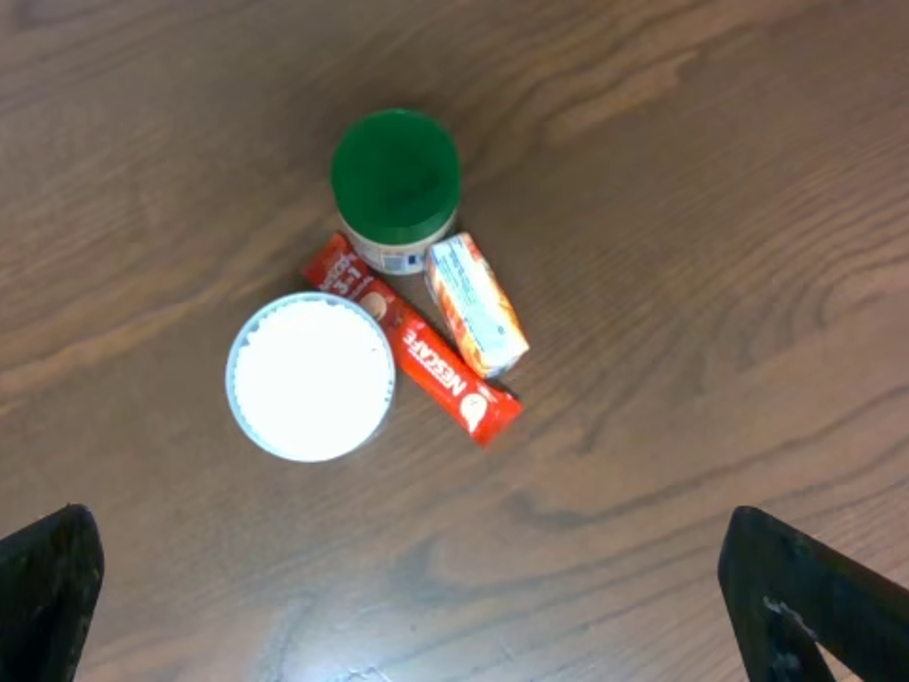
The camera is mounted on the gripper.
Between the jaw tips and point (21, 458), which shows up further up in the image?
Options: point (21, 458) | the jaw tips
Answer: point (21, 458)
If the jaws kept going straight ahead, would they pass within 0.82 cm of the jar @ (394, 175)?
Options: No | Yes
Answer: No
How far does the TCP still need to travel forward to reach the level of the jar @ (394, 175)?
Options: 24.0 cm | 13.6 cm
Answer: 24.0 cm
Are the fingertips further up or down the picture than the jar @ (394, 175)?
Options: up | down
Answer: down
